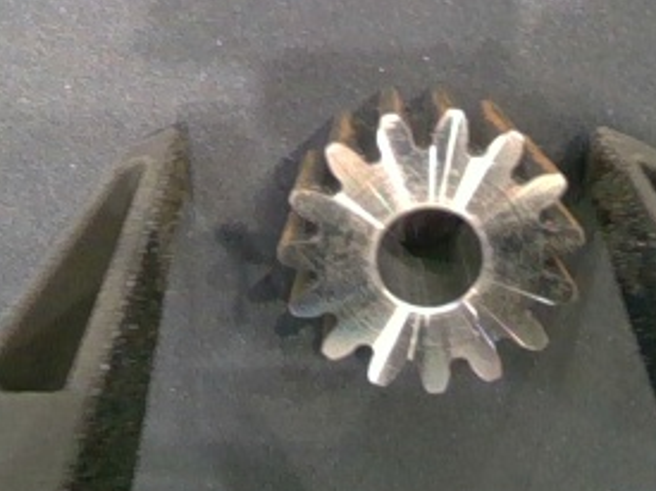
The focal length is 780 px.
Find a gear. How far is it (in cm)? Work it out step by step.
Pixel: (423, 249)
Opposite edges: (290, 221), (560, 259)
Span in the image = √((560 − 290)² + (259 − 221)²) = 273 px
Real span ≈ 3.8 cm
Depth = focal length × real span ÷ span in the image = 780 × 3.8 ÷ 273 = 10.9 cm
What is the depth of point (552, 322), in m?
0.135
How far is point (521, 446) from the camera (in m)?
0.143
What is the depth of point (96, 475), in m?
0.076
